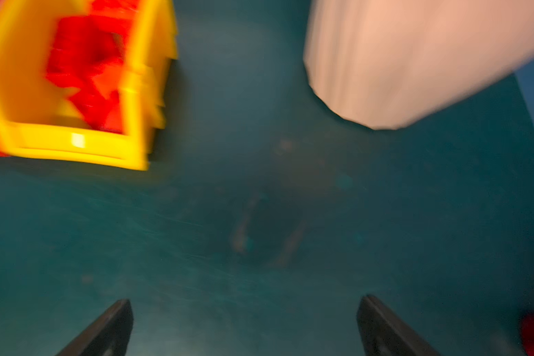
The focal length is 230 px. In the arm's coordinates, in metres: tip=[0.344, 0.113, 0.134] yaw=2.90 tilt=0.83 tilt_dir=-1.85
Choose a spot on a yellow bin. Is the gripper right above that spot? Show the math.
Yellow bin: at (35, 124)
Where the gripper would land: (234, 301)
Error right in the picture ≈ -0.172 m
Error up in the picture ≈ 0.127 m
Picture right, in the arm's axes = (cos(yaw), sin(yaw)) = (cos(2.90), sin(2.90)) = (-0.971, 0.239)
Picture up, in the arm's axes = (-sin(yaw), cos(yaw)) = (-0.239, -0.971)
Move = error right * picture right + error up * picture up = -0.172 * (-0.971, 0.239) + 0.127 * (-0.239, -0.971) = (0.137, -0.164) m
New position = tip + move = (0.344, 0.113) + (0.137, -0.164) = (0.481, -0.051) m
Distance to move = sqrt(0.137^2 + (-0.164)^2) = 0.214 m
Lined up (within 0.02 m)? 0.214 >= 0.02, so no
